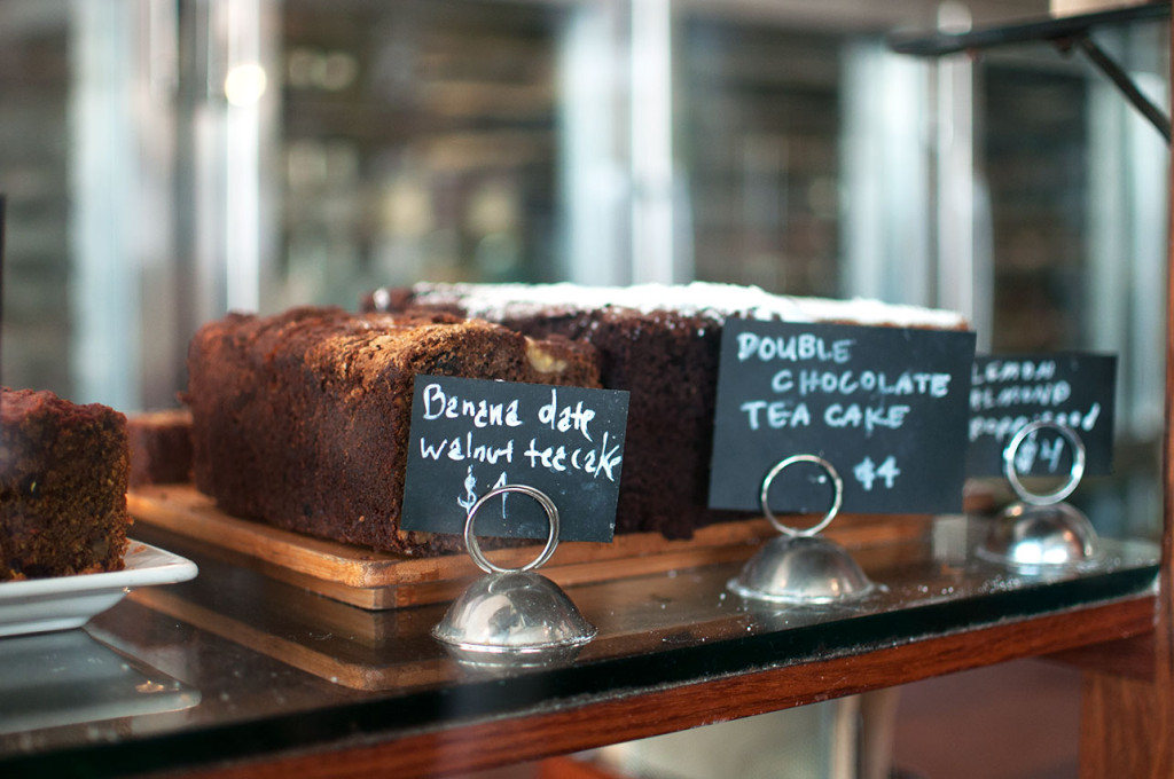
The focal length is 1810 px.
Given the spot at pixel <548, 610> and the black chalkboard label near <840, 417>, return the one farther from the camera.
The black chalkboard label near <840, 417>
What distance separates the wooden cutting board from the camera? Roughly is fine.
56 cm
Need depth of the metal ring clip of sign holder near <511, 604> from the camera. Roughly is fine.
50 cm
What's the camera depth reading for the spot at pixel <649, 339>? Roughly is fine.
60 cm
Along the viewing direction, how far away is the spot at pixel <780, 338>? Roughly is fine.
59 cm
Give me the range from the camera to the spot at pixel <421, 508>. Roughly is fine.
52 cm
